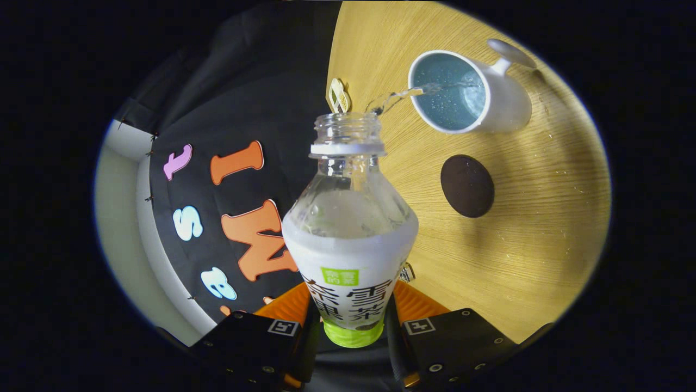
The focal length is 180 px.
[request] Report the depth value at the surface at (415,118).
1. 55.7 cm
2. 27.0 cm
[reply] 2
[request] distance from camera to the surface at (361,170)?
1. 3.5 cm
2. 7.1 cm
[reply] 2
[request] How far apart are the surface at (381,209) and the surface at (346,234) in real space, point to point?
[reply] 1.8 cm
